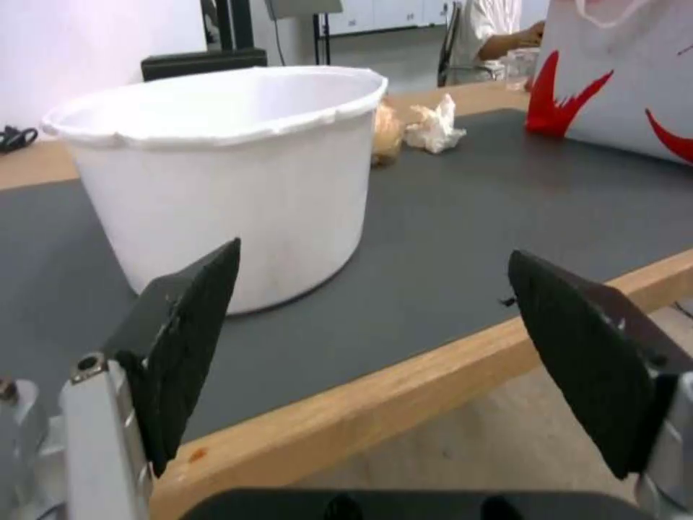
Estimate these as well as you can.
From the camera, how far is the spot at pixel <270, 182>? About 18.7 cm from the camera.
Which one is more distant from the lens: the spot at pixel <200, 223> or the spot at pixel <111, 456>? The spot at pixel <200, 223> is farther.
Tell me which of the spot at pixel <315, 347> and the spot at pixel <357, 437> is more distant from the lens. The spot at pixel <315, 347> is deeper.
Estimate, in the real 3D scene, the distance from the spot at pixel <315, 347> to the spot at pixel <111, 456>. approx 14.2 cm
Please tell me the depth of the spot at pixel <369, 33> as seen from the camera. Looks like 286.5 cm.
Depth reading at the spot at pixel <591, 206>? 32.4 cm.
